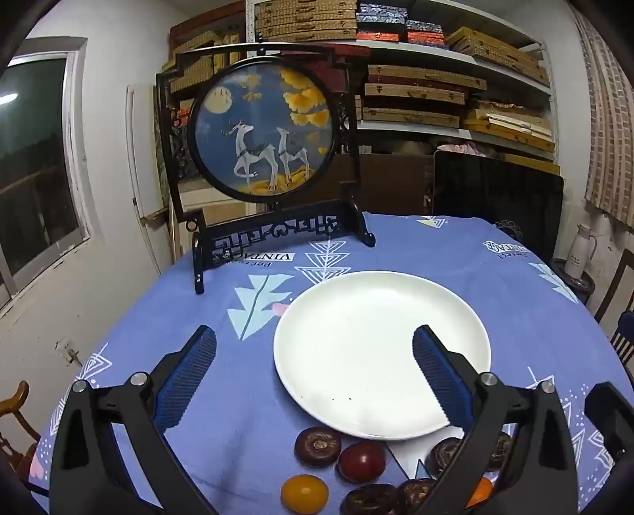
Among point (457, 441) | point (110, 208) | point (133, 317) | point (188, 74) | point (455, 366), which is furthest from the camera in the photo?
point (188, 74)

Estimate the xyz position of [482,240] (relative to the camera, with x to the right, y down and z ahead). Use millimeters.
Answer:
(423, -50, 505)

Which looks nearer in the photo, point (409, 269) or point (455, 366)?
point (455, 366)

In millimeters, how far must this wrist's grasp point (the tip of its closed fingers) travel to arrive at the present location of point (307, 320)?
185

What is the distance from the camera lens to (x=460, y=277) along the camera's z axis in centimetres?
39.5

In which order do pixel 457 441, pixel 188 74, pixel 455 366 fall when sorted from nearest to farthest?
pixel 455 366 → pixel 457 441 → pixel 188 74

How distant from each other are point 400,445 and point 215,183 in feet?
1.590

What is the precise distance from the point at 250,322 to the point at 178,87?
1.588m

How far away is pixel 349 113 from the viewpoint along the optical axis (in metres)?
0.462

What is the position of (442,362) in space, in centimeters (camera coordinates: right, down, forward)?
(5.0, 4.0, 7.9)

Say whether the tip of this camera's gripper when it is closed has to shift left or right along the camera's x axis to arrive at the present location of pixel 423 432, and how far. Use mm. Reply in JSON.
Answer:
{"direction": "right", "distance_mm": 92}

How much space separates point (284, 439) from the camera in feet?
0.604

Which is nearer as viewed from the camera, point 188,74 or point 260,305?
point 260,305

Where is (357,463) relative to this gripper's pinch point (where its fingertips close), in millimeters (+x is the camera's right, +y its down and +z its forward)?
(34, 122, 7)

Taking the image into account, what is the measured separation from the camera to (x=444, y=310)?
0.994ft

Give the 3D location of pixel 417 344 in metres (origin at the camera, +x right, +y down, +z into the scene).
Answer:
(0.050, 0.040, 0.104)

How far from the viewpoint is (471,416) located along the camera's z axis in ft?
0.173

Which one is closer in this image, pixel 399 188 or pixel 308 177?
pixel 308 177

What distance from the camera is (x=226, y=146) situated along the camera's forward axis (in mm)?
399

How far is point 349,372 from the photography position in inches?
9.69

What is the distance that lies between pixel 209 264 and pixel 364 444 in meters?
0.439

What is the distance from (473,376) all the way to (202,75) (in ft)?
5.512

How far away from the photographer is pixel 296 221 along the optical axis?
52.5 cm

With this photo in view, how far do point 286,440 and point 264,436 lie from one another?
0.022 metres

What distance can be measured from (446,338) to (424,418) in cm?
12.3

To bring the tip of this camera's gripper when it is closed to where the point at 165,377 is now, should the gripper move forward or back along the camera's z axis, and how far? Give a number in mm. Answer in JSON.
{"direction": "back", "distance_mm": 63}

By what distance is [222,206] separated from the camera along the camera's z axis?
1.276 metres
